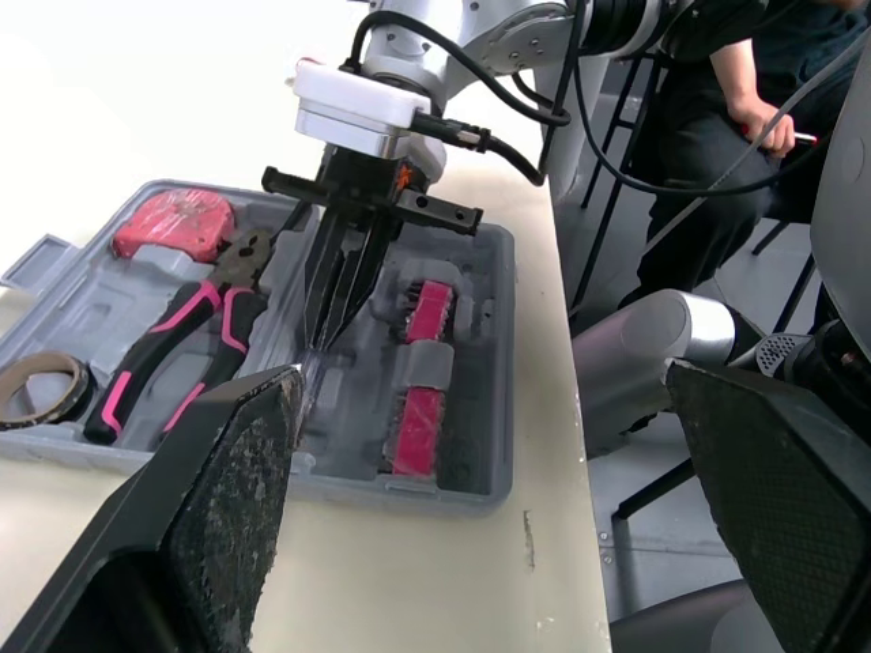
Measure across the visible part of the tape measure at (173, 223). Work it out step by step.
Real size: about 6.4 cm
Opposite edges: (124, 221), (234, 227)
Size in the image = sqrt((234 - 124)^2 + (227 - 221)^2) = 110 px
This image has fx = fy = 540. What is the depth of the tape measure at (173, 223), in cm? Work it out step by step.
Depth = focal length * real size / size in the image = 540 * 6.4 / 110 = 31.4 cm
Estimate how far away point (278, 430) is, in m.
0.088
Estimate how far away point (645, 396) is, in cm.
43.7
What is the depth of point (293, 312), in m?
0.280
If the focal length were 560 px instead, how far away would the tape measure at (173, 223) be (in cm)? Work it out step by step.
Depth = focal length * real size / size in the image = 560 * 6.4 / 110 = 32.6 cm
